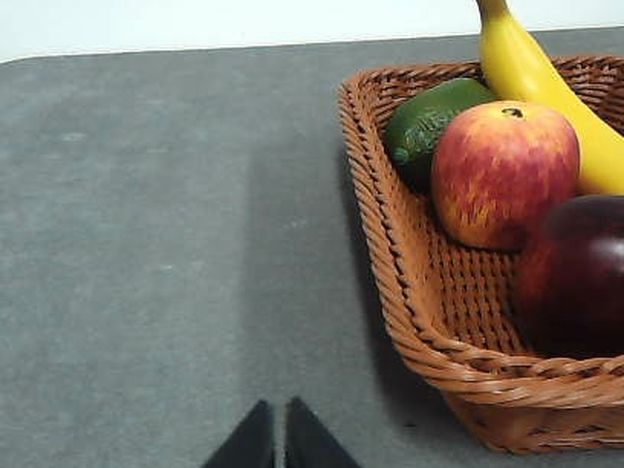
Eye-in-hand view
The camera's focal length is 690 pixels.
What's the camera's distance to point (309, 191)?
44.0 centimetres

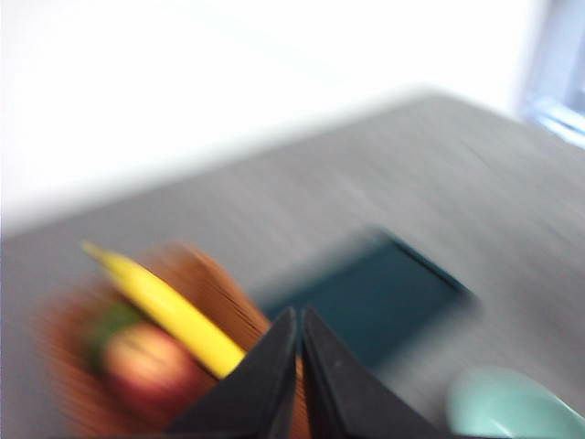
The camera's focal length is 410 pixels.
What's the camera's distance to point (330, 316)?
53.5 centimetres

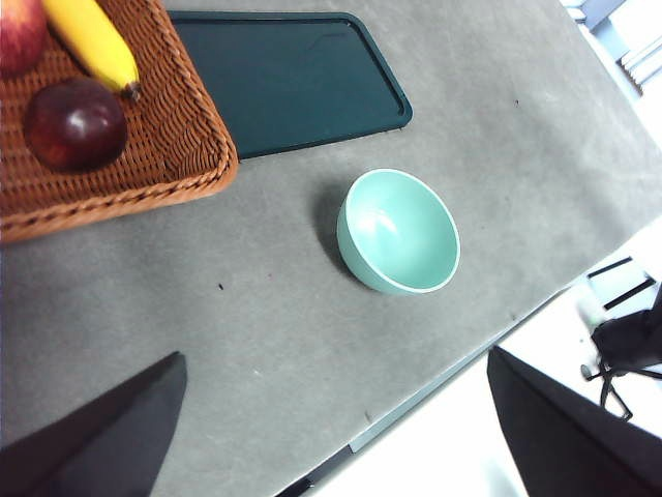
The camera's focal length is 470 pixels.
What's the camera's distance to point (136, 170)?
36.8 centimetres

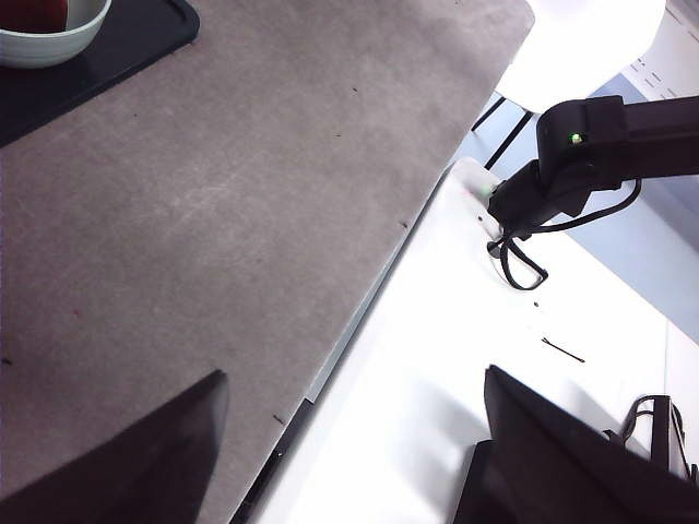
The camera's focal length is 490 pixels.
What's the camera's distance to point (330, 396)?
35.5 centimetres

